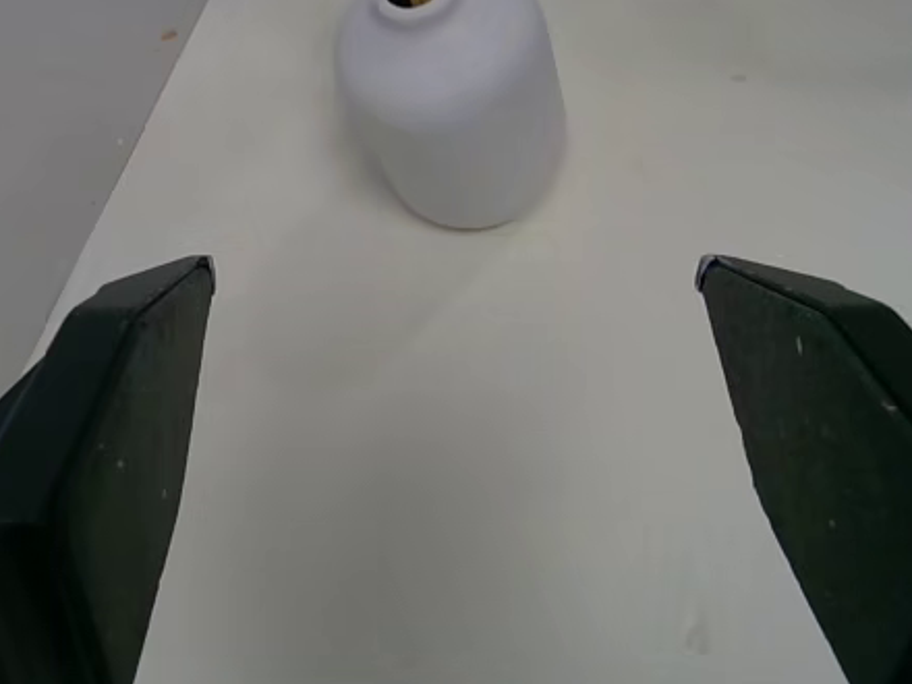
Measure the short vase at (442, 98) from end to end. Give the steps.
True size: about 7.0 cm
Edge pixels: (345, 118), (556, 76)
Size in pixels = sqrt((556 - 345)^2 + (118 - 76)^2) = 215 px
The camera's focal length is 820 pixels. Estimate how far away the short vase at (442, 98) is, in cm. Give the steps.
Depth = focal length * true size / size in pixels = 820 * 7.0 / 215 = 26.7 cm
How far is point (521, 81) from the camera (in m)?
0.25
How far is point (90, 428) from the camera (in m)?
0.06
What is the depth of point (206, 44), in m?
0.40
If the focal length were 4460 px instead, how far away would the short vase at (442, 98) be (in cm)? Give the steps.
Depth = focal length * true size / size in pixels = 4460 * 7.0 / 215 = 145.2 cm
